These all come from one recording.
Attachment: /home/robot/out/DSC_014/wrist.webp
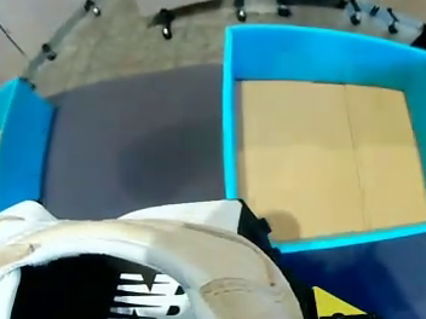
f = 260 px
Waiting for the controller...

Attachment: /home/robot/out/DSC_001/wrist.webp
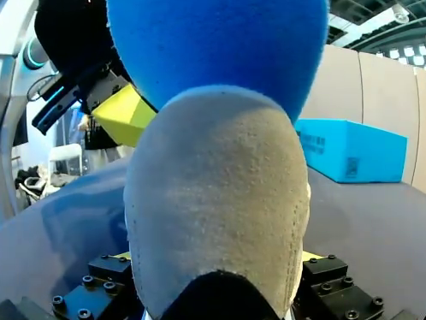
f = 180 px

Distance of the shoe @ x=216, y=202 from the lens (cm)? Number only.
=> 5.1
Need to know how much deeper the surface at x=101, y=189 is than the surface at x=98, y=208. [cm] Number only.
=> 7.9
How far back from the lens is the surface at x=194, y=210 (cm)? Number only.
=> 5.1
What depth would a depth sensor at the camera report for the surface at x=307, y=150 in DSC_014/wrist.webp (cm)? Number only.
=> 39.9
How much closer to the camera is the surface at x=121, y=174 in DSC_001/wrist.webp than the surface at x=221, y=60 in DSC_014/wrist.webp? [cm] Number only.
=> 101.4
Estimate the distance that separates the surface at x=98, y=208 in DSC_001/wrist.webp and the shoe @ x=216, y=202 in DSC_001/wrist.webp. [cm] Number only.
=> 25.7
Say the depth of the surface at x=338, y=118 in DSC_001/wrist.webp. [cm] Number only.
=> 153.7
